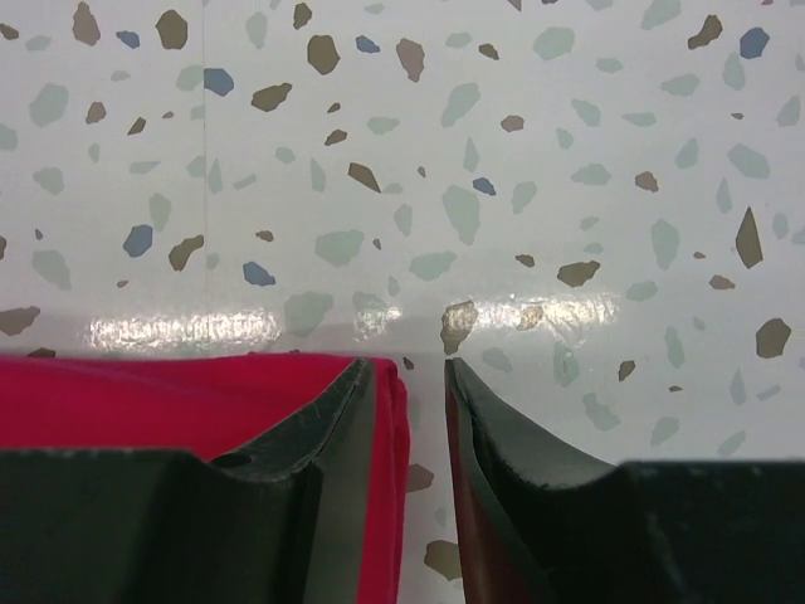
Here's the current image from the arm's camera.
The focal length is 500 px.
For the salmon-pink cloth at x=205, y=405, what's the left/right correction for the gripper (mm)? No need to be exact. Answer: left: 82
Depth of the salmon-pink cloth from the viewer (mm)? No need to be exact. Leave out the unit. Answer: 199
